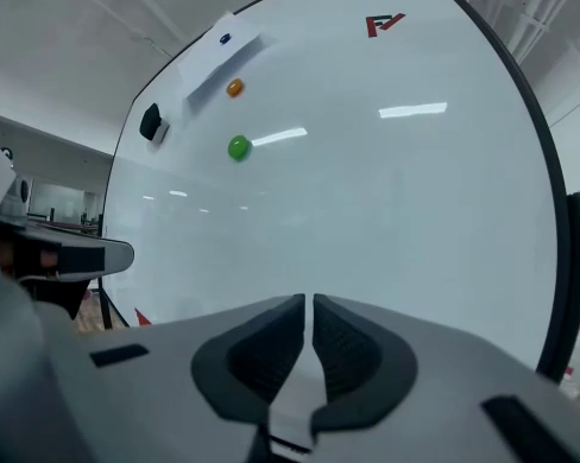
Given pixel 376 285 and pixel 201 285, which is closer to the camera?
pixel 376 285

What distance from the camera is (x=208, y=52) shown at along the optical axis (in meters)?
0.28

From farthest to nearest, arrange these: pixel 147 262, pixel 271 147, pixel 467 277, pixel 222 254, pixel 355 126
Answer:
pixel 147 262
pixel 222 254
pixel 271 147
pixel 355 126
pixel 467 277

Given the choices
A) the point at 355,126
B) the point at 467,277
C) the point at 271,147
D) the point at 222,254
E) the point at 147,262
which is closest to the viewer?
the point at 467,277

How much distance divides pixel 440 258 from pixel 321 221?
0.10 meters

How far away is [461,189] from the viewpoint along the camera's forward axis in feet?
0.34

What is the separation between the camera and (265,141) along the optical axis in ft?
0.64

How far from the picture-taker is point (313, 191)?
16.5 cm

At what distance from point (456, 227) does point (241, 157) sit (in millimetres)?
236

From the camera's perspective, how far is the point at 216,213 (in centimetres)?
22.6

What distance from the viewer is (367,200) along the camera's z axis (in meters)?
0.14

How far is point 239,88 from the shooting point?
219mm

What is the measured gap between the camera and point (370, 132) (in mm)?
139

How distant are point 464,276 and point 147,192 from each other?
52.3cm

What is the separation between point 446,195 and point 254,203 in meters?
0.18

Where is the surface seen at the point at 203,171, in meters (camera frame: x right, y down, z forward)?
(-0.129, -0.085, 0.245)

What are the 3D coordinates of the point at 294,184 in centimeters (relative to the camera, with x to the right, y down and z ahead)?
(0.4, -4.7, 17.5)

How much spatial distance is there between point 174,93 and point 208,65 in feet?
0.57

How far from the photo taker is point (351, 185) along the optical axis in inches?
5.84

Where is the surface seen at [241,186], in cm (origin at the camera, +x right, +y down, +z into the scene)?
(-5.8, -5.2, 20.7)

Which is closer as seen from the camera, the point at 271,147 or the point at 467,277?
the point at 467,277

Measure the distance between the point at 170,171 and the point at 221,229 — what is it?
7.56 inches

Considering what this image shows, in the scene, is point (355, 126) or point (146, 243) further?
point (146, 243)
